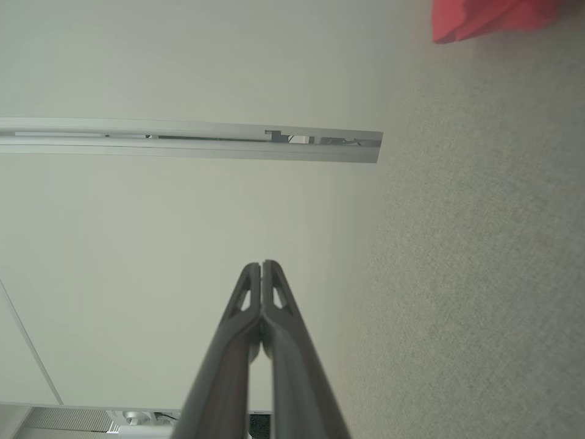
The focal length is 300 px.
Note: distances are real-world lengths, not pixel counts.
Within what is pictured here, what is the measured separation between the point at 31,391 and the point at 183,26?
1.240 metres

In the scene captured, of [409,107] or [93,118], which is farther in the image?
[93,118]

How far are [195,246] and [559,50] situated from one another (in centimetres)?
73.0

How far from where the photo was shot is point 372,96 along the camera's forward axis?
0.659 meters

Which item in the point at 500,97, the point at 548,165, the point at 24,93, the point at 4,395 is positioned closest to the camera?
the point at 548,165

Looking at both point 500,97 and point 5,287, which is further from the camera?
point 5,287

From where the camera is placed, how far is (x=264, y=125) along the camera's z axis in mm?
663

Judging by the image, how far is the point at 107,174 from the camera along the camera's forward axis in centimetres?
65.3

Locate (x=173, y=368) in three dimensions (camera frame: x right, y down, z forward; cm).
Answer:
(-40.0, 50.2, 94.2)

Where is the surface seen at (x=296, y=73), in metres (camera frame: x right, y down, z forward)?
(0.005, -0.292, 0.629)

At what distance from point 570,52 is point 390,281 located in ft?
0.726

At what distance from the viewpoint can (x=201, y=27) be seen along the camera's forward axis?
58.0 centimetres

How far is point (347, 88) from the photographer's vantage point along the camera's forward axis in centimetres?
64.8

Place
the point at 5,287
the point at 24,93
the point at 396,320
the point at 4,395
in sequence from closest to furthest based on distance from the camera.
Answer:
the point at 396,320
the point at 24,93
the point at 5,287
the point at 4,395

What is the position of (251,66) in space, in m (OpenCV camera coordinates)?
(-0.084, -0.304, 0.617)

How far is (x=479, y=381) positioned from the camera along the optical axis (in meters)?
0.184

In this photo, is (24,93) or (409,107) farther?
(24,93)

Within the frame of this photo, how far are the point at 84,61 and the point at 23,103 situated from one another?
7.05 inches

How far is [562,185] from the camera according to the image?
149 millimetres

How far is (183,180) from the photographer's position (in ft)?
2.263

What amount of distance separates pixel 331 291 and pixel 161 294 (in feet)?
1.580

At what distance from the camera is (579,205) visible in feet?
0.462

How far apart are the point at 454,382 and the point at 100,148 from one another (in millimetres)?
723
